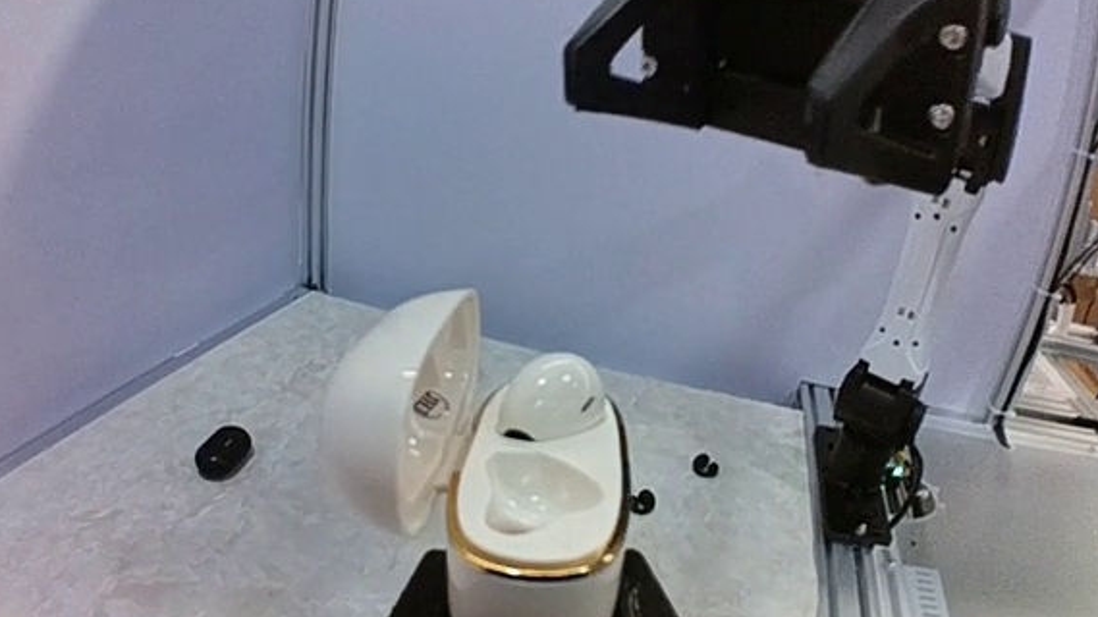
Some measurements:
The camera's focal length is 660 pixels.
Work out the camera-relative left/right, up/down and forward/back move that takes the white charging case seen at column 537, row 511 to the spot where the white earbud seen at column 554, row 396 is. 0.3 centimeters right / 1.0 centimeters up / 1.9 centimeters forward
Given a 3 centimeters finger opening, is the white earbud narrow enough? yes
